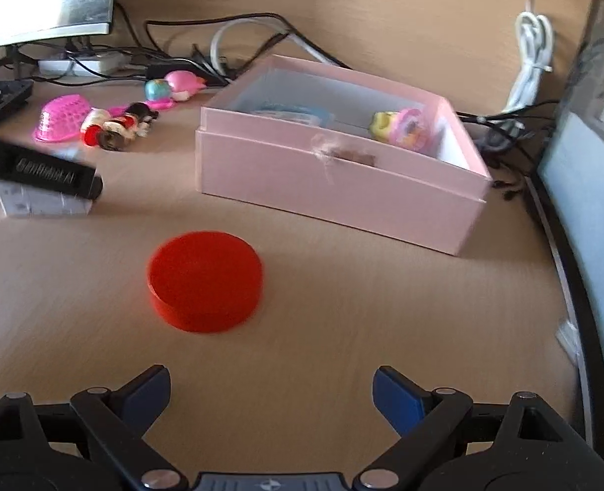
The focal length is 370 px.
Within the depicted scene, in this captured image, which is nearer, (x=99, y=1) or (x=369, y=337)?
(x=369, y=337)

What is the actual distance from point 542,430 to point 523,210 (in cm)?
34.9

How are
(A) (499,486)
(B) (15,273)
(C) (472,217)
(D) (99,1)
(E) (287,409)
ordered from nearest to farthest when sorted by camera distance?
(A) (499,486), (E) (287,409), (B) (15,273), (C) (472,217), (D) (99,1)

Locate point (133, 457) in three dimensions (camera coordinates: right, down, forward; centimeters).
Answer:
(-3.0, 3.8, 5.4)

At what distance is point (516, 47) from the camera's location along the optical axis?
349 mm

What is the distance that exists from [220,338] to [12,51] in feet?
2.339

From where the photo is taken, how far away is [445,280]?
0.239 metres

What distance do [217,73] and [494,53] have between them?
342 mm

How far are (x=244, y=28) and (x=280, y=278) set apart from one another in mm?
407

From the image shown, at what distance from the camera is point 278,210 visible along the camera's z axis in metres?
0.264

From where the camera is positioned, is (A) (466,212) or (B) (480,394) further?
(A) (466,212)

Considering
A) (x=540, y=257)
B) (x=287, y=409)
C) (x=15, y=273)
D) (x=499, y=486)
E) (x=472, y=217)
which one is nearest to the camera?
(x=499, y=486)

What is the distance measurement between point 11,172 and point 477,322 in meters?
0.278

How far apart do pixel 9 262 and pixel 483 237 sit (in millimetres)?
364

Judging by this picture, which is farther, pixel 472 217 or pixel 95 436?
pixel 472 217

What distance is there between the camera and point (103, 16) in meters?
0.344

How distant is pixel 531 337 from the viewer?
21.4 centimetres

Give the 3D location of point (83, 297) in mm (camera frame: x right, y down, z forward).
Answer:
(-125, 28, 184)

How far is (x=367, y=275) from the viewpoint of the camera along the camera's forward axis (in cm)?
22.9

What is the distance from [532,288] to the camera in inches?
9.90

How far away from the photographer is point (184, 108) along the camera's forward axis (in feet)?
1.285

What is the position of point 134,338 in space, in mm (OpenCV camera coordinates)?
(-86, 47, 172)

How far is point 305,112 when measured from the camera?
29.8 cm
